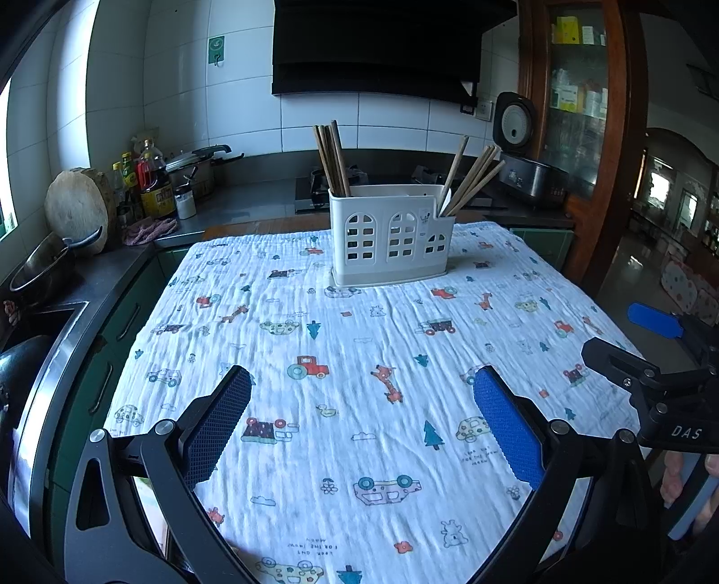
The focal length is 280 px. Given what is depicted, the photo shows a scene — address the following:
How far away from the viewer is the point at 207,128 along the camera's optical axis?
894 millimetres

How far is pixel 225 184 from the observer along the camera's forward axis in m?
1.037

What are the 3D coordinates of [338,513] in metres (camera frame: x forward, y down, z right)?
(0.169, 0.179, -0.020)

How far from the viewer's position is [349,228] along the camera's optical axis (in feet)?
1.229

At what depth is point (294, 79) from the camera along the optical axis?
824 millimetres

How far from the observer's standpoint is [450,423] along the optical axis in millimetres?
239

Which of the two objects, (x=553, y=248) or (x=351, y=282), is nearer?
(x=351, y=282)

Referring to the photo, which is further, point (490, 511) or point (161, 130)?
point (161, 130)

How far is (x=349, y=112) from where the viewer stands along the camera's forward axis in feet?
3.288

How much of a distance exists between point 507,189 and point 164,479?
1.287 meters

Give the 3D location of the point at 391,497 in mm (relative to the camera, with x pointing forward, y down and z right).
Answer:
(181, 171, 24)

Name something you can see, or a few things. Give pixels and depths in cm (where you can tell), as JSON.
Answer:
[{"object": "white utensil holder", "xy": [389, 236], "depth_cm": 39.1}, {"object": "round wooden board", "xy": [76, 208]}, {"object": "white printed cloth", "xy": [359, 341], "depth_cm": 33.2}, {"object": "pan", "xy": [45, 265]}]

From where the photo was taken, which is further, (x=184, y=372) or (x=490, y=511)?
(x=184, y=372)

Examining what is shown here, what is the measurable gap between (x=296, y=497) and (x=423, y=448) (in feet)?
0.396

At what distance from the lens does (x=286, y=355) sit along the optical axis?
1.013 feet

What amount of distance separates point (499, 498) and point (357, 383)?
0.189m

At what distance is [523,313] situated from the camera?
376 mm

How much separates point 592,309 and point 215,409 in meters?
0.566
